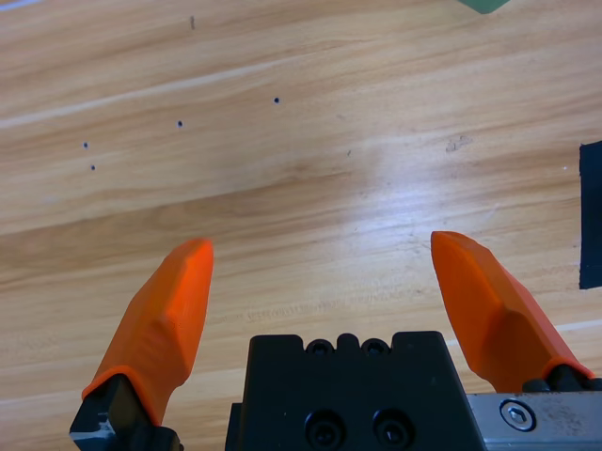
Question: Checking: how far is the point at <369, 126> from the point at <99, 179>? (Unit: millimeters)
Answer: about 192 millimeters

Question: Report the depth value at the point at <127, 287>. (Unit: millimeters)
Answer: about 283 millimeters

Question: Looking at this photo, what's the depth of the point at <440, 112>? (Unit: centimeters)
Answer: about 23.8 centimeters

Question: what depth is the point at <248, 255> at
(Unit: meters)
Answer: about 0.271 meters

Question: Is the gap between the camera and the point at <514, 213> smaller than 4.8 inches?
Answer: no

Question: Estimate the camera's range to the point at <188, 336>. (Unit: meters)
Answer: about 0.109 meters

